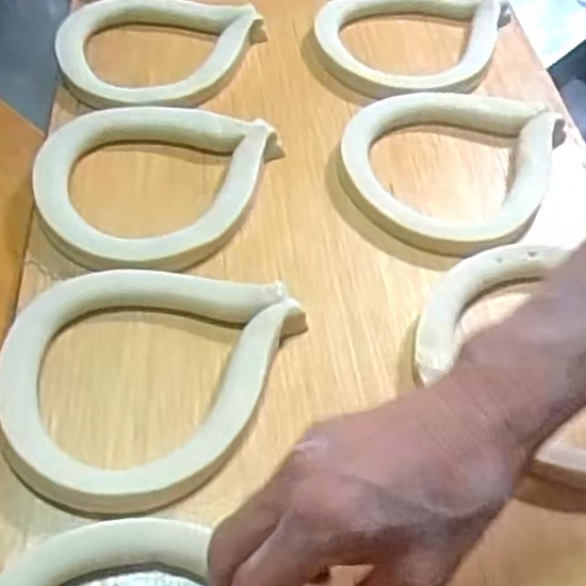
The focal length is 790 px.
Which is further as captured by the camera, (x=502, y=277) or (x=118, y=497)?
(x=502, y=277)

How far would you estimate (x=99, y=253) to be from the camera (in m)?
0.482

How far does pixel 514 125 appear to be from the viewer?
597 millimetres

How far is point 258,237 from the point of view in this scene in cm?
51.7

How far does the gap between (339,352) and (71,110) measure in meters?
0.292

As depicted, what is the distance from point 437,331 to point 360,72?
0.257 meters

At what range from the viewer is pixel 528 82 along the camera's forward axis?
66.2 cm

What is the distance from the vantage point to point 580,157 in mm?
590

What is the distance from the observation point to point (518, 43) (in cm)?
68.9

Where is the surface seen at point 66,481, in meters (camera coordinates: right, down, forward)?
(-0.108, 0.090, 0.376)

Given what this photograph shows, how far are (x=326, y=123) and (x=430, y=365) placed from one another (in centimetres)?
23.4

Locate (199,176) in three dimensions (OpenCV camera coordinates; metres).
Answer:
(-0.067, -0.084, 0.560)

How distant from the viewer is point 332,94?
0.625m

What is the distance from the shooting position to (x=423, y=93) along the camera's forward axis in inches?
24.00

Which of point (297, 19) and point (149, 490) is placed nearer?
point (149, 490)

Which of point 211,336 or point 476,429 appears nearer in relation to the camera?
point 476,429

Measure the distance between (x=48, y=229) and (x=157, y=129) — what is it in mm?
119

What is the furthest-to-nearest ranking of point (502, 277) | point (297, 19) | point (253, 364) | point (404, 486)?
point (297, 19), point (502, 277), point (253, 364), point (404, 486)

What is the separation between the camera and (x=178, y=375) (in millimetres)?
447

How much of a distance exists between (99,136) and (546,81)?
37.6cm

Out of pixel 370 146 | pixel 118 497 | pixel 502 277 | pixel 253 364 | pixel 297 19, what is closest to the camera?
pixel 118 497

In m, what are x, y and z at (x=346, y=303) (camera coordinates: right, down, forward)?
(0.033, 0.006, 0.492)

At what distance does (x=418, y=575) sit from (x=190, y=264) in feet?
0.829
